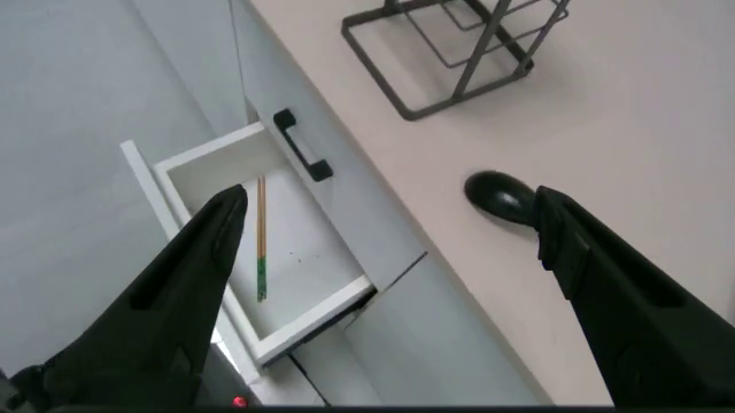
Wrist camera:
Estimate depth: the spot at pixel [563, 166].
~11.5 in
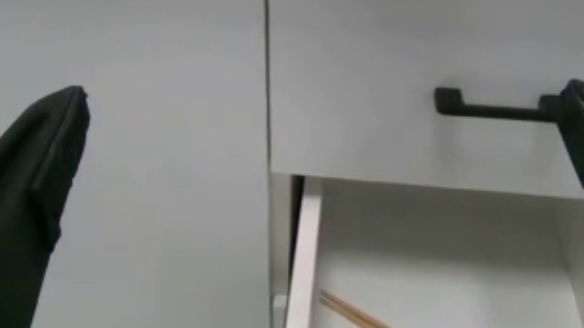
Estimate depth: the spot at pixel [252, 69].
~18.9 in
